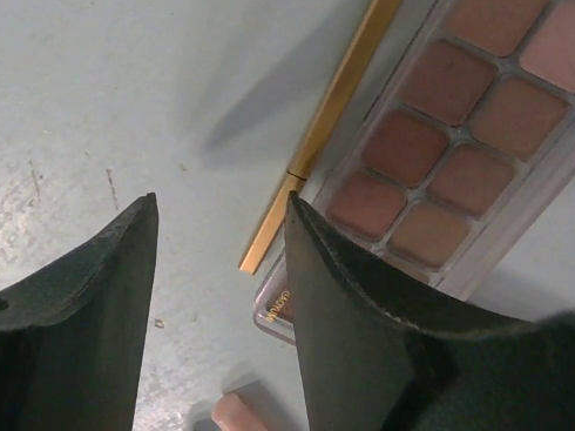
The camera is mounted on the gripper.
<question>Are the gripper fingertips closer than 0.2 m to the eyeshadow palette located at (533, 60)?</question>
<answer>Yes</answer>
